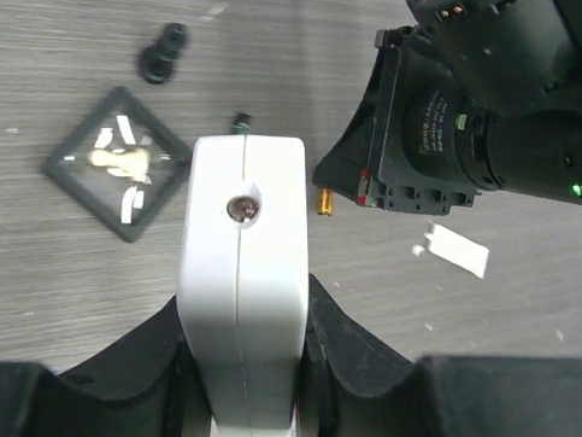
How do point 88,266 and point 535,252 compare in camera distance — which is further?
point 535,252

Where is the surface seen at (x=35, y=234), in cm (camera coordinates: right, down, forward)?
(-15.1, 1.0, 29.8)

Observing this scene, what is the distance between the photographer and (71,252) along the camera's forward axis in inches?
12.06

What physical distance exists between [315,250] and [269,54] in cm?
14.8

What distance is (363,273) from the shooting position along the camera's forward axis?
403 mm

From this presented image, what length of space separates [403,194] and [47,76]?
0.735 feet

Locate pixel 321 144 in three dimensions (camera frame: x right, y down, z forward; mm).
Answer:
(22, -56, 396)

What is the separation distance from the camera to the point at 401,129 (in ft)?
0.912

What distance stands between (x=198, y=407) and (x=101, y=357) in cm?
3.3

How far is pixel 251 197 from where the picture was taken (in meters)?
0.087

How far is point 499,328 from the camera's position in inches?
18.30

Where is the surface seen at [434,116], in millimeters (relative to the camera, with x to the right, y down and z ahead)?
(70, -50, 258)

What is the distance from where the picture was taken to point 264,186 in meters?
0.086

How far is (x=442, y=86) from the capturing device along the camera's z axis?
0.262 m

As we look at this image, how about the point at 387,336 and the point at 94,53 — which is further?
the point at 387,336

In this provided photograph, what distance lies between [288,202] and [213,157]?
15 millimetres

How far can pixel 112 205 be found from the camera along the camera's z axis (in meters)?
0.314

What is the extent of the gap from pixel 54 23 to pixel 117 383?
0.309 meters

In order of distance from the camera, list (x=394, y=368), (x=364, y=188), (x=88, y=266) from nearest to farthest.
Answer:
(x=394, y=368)
(x=364, y=188)
(x=88, y=266)

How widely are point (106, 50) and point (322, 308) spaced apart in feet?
0.924

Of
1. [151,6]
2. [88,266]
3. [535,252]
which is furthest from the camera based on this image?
[535,252]

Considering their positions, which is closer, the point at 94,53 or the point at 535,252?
the point at 94,53

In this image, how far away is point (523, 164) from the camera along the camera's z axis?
8.62 inches
